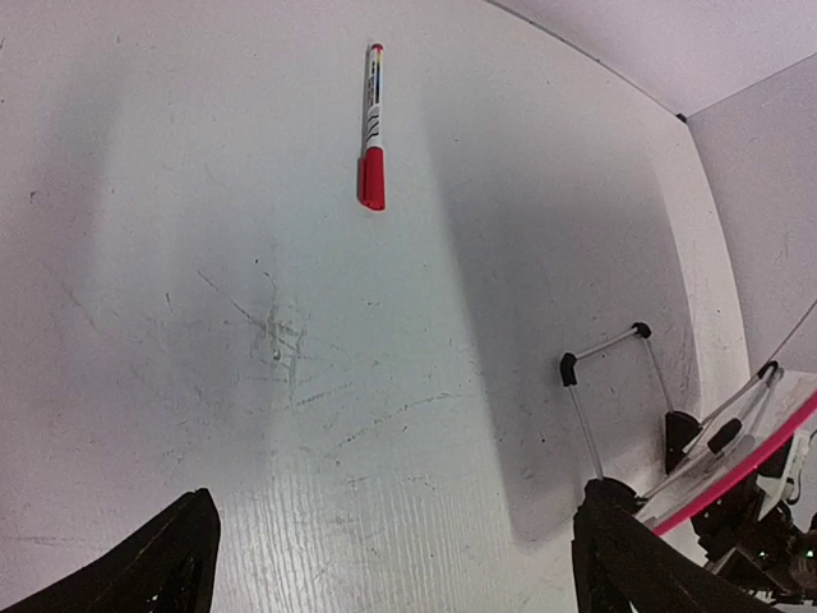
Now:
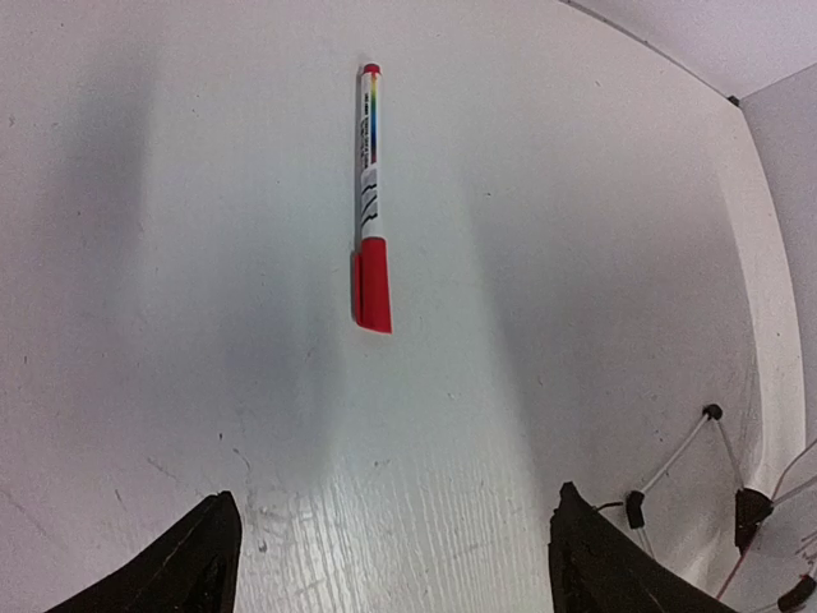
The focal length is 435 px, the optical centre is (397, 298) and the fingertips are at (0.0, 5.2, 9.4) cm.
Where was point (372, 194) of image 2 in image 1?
[375, 121]
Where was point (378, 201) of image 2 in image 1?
[379, 126]
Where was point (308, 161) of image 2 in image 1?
[332, 98]
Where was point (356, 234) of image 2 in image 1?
[362, 147]
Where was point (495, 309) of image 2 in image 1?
[457, 212]
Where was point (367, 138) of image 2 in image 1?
[372, 88]
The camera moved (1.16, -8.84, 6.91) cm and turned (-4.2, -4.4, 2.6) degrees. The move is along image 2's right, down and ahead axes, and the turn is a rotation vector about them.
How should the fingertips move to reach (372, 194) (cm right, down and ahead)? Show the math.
Same point in image 1: (375, 121)
Lens distortion: too large to triangulate
Estimated depth ≈ 19.6 cm
Right of the camera = (x - centre x) * depth / focal length = (372 - 397) * 19.6 / 435 = -1.1 cm
Down from the camera = (y - centre y) * depth / focal length = (194 - 298) * 19.6 / 435 = -4.7 cm
Offset = (right, down, depth) - fingertips = (-1.1, -4.7, 19.6) - (0.0, 5.2, 9.4) = (-1.1, -9.9, 10.2) cm
If I closed now, would that point be between the fingertips? no
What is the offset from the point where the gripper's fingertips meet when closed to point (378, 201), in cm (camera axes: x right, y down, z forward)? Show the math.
Same point in image 1: (379, 126)
Lens distortion: too large to triangulate
Estimated depth ≈ 19.7 cm
Right of the camera = (x - centre x) * depth / focal length = (378 - 397) * 19.7 / 435 = -0.9 cm
Down from the camera = (y - centre y) * depth / focal length = (201 - 298) * 19.7 / 435 = -4.4 cm
Offset = (right, down, depth) - fingertips = (-0.9, -4.4, 19.7) - (0.0, 5.2, 9.4) = (-0.9, -9.6, 10.3) cm
If I closed now, would that point be between the fingertips? no
